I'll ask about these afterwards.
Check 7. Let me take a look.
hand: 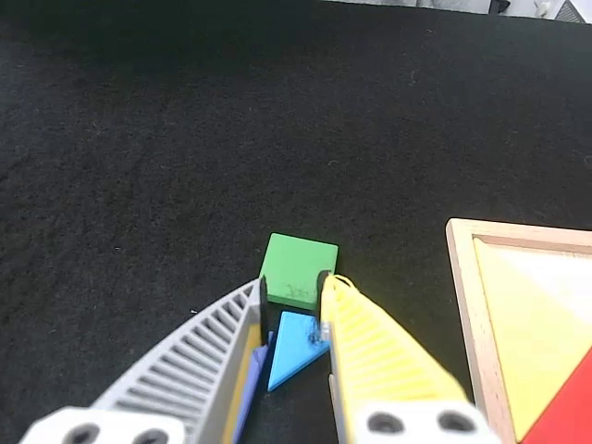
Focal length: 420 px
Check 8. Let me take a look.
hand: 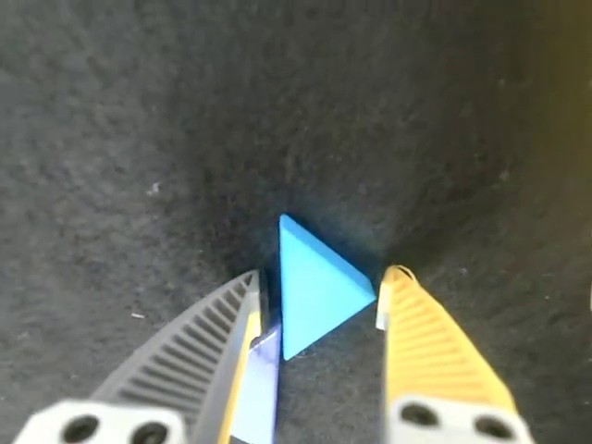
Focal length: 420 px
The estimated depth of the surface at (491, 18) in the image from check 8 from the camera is 0.079 metres.
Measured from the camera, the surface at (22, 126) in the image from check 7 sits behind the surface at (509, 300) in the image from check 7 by 0.054 metres.
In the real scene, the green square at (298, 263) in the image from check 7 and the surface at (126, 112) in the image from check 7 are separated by 0.157 metres, point to point.
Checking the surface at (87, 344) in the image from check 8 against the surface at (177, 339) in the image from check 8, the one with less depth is the surface at (177, 339) in the image from check 8.
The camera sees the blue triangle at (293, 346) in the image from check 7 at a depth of 0.179 metres.
